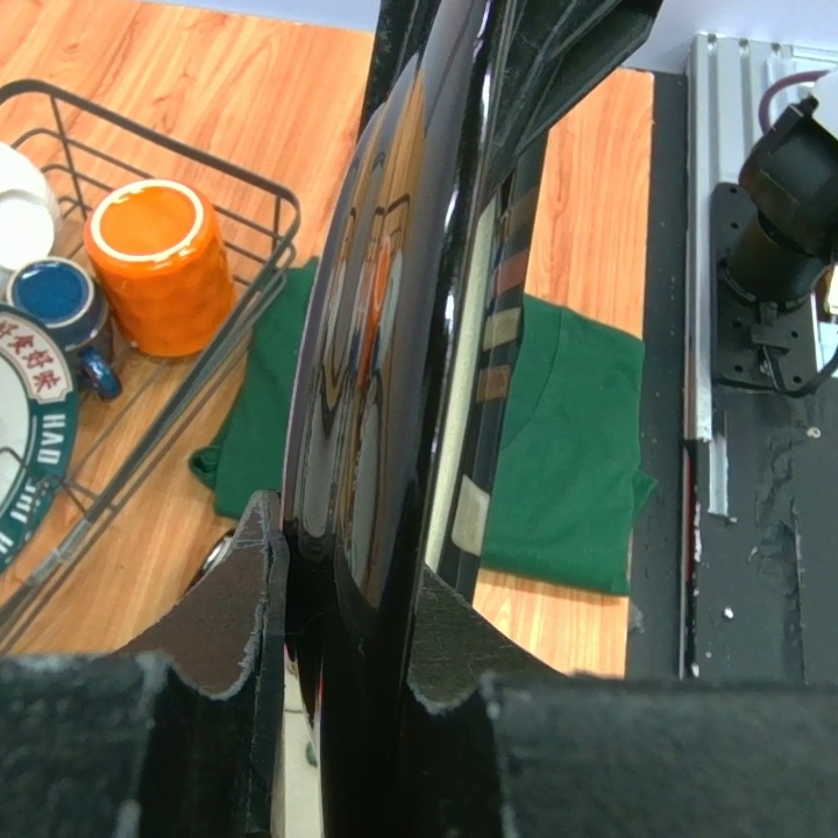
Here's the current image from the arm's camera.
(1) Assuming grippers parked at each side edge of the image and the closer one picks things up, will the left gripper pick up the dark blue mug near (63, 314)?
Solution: yes
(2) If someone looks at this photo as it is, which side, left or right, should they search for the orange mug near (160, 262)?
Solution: left
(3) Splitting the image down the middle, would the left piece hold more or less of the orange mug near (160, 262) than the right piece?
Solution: more
